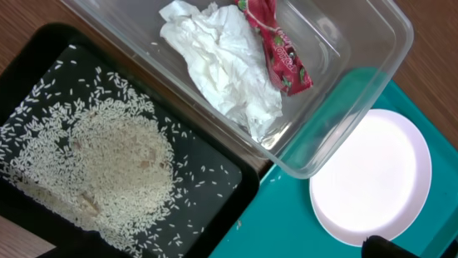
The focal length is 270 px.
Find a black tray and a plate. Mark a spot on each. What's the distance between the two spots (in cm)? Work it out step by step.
Black tray: pixel (217, 213), depth ≈ 34.3 cm
Plate: pixel (374, 178), depth ≈ 37.9 cm
Offset in the image plane ≈ 22.3 cm
Depth offset = 37.9 - 34.3 = 3.6 cm
Straight-line distance = √(offset in the image plane² + depth offset²) = √(22.3² + 3.6²) = 22.6 cm
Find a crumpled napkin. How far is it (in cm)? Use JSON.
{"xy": [217, 62], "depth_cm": 29.1}
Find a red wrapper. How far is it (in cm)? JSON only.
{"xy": [277, 51], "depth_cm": 28.2}
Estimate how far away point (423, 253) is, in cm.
41.6
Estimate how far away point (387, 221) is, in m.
0.39
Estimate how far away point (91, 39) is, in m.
0.29
